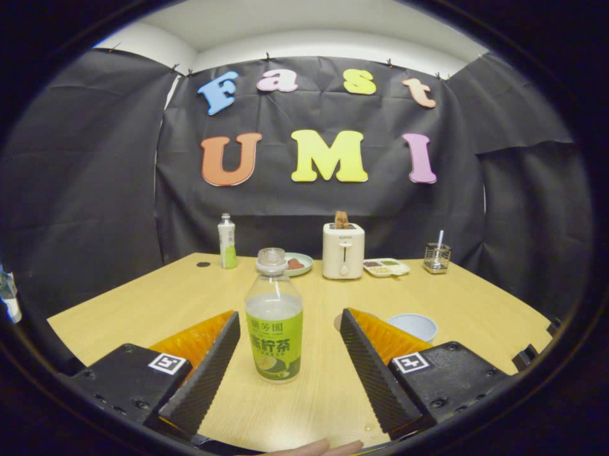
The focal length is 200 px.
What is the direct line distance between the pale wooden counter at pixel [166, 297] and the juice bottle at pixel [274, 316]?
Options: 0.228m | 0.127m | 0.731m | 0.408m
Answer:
0.408m
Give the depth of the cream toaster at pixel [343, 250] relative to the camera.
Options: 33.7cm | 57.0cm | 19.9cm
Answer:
57.0cm
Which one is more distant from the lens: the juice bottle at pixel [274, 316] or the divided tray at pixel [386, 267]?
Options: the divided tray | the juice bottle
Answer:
the divided tray
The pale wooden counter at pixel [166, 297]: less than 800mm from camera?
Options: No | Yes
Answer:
Yes
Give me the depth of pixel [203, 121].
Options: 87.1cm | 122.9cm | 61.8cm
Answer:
87.1cm
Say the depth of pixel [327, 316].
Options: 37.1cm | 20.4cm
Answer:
37.1cm
